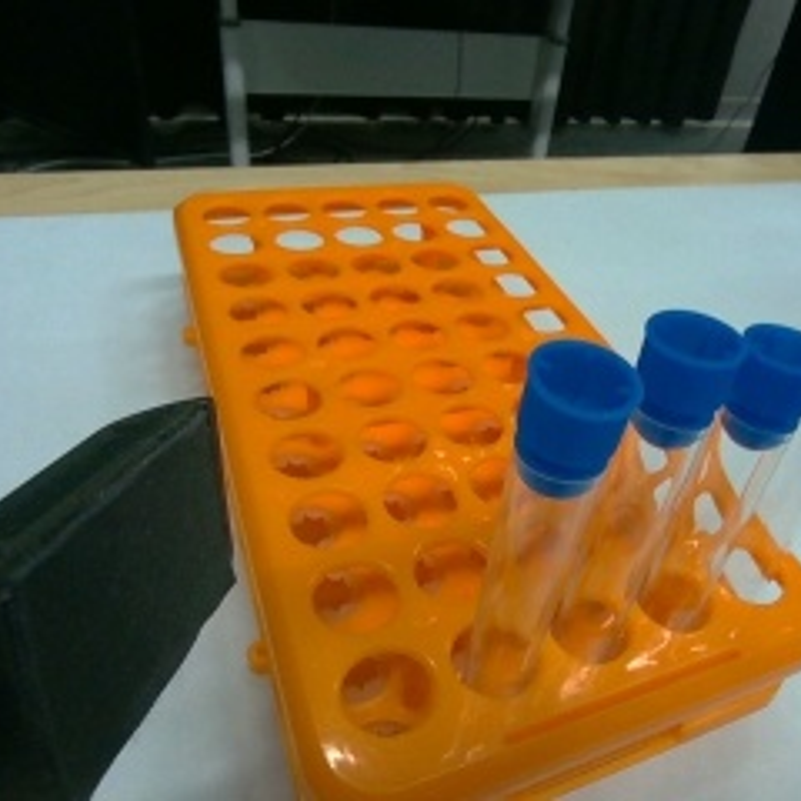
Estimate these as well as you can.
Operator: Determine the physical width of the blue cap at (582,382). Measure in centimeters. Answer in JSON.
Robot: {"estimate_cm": 1.4}
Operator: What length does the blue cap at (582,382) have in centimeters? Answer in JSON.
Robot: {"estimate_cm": 2.2}
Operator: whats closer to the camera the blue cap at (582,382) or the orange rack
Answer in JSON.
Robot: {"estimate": "blue cap"}
